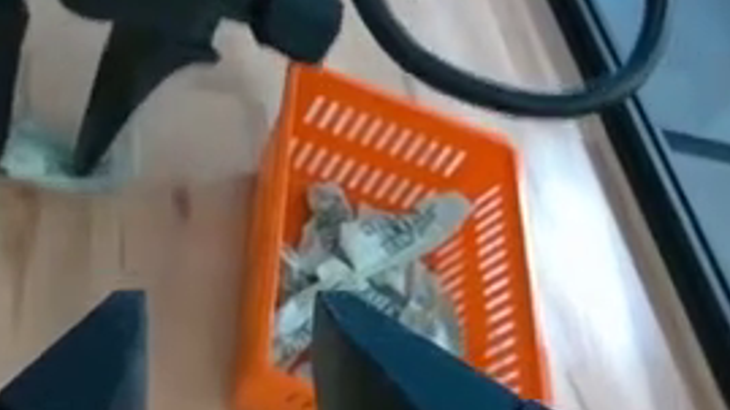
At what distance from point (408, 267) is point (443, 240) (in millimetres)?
41

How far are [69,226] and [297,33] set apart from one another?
0.12m

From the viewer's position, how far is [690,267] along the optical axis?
507mm

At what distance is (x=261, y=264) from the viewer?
0.32 metres

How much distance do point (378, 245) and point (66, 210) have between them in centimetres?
12.9

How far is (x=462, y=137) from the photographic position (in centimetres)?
40.4

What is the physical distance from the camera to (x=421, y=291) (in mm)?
379

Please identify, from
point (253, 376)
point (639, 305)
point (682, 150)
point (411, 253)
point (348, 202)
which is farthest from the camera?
point (682, 150)

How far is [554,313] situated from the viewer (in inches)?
17.80

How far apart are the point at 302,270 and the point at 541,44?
0.946ft

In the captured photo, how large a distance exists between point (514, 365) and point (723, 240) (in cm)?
201.3

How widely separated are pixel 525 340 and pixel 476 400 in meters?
0.28

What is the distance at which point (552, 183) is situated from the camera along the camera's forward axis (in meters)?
0.51

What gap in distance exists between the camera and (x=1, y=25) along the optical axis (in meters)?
0.30

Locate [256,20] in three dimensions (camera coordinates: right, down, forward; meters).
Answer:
(-0.042, -0.070, 0.335)

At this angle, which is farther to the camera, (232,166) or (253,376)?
(232,166)

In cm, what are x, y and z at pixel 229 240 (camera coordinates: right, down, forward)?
(-5.8, 1.5, 37.5)

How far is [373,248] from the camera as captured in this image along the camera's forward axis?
1.237 ft

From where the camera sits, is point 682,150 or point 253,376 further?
point 682,150

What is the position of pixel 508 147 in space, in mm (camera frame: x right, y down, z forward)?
(60, -25, 409)

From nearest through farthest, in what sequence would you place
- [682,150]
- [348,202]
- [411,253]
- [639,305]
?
[411,253]
[348,202]
[639,305]
[682,150]

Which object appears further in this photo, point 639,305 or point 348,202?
point 639,305

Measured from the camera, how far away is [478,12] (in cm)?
57.9
